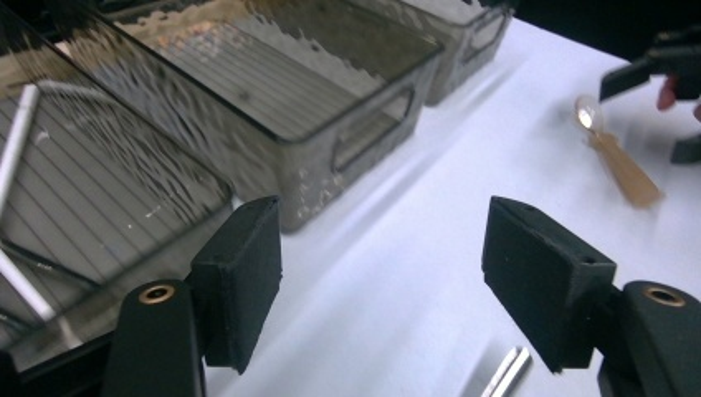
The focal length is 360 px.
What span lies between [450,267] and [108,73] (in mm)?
275

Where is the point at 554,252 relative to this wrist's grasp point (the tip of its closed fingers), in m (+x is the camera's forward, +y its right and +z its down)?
(-0.042, 0.031, 0.003)

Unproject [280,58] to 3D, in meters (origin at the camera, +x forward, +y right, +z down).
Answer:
(0.346, -0.068, -0.136)

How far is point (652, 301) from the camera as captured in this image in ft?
0.199

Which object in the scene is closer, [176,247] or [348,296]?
[176,247]

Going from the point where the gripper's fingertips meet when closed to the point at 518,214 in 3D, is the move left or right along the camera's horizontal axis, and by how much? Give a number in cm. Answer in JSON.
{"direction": "right", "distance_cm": 3.1}

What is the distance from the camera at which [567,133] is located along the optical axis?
33.4 cm

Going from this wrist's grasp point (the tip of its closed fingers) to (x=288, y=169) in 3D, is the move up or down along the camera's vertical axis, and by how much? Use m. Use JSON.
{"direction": "up", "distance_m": 0.022}

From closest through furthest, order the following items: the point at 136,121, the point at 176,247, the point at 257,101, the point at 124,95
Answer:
the point at 176,247
the point at 136,121
the point at 124,95
the point at 257,101

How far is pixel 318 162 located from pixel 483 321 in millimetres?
129

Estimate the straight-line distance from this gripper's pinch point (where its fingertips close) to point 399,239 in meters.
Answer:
0.121

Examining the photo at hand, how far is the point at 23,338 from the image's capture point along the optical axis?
0.098 m

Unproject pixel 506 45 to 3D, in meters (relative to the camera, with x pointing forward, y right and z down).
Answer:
(0.433, 0.189, -0.186)

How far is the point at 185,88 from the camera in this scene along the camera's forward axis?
193 millimetres

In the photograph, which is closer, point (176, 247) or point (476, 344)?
point (176, 247)

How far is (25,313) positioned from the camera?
0.171m

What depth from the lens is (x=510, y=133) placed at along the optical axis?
32.2cm

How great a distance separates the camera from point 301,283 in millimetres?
202

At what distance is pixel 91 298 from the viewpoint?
0.108 meters

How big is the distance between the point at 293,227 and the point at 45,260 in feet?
0.432

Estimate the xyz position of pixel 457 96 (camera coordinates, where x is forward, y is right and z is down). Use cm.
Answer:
(34.8, 10.4, -9.9)

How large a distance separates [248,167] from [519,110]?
0.903 ft

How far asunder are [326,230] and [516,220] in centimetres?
15.3

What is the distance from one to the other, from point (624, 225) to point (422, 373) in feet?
0.661

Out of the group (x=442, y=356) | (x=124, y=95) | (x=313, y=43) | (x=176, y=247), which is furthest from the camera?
(x=313, y=43)

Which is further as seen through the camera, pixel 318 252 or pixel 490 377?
pixel 318 252

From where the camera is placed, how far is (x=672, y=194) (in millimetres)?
297
